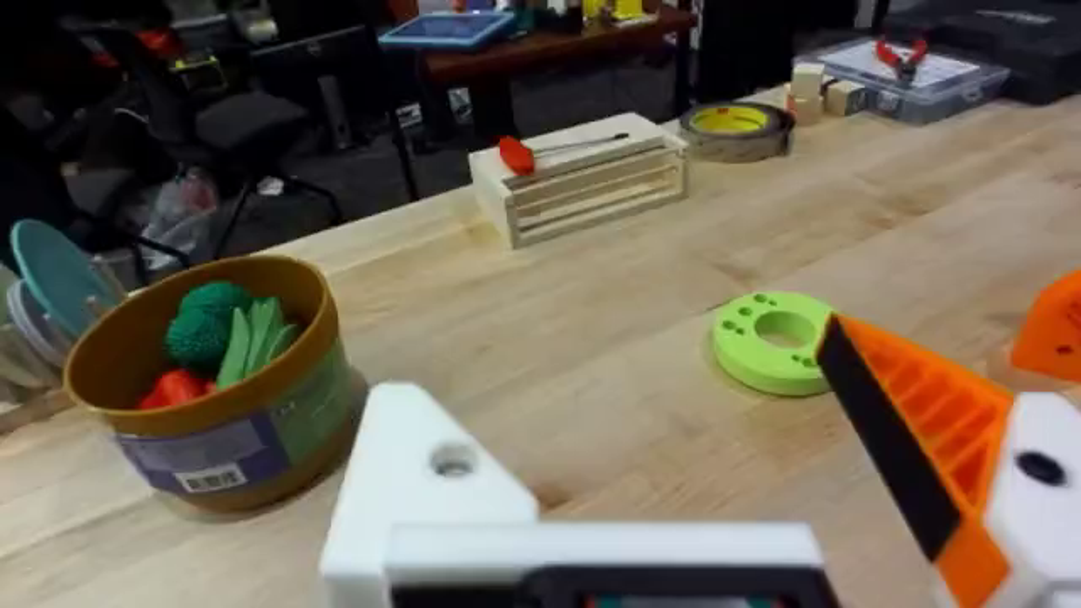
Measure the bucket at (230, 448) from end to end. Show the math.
Real size: about 15.5 cm
Edges: (169, 277), (270, 502)
Apparent size = sqrt((270 - 169)^2 + (502 - 277)^2) = 247 px
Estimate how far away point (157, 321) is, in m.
0.382
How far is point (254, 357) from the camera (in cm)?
34.0
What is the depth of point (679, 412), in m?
0.383
